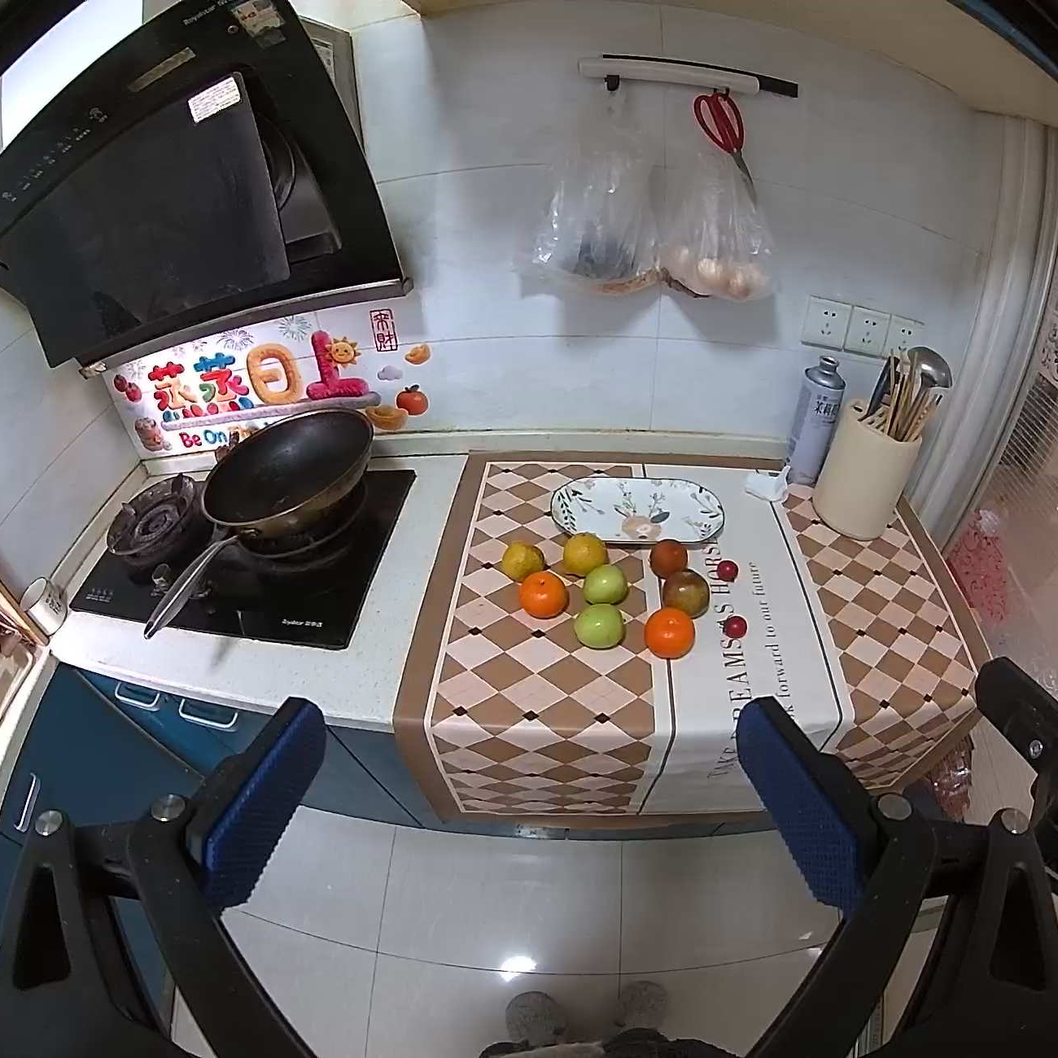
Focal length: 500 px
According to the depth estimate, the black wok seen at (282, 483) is 0.814 m from the camera.
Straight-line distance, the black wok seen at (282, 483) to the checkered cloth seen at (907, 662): 1.059 m.
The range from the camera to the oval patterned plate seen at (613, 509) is 0.813 m.
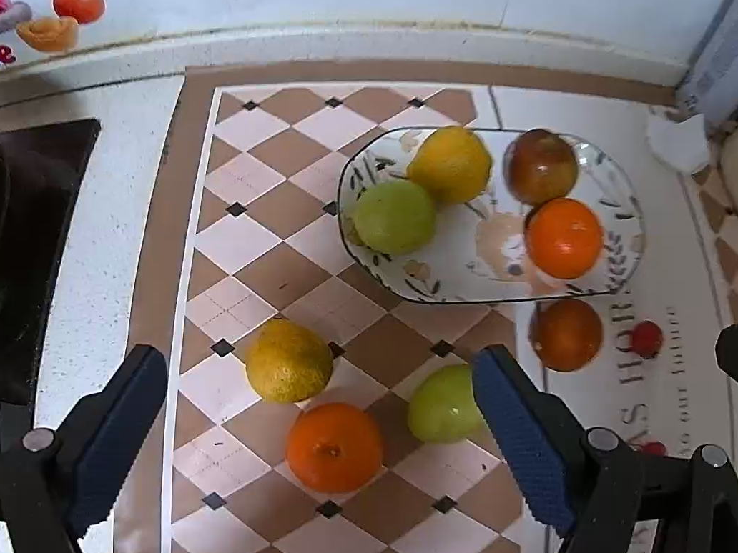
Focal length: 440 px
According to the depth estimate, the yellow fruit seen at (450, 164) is 0.320 m from the camera.
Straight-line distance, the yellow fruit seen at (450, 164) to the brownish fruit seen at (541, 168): 0.077 m.
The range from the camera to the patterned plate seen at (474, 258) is 0.339 m.
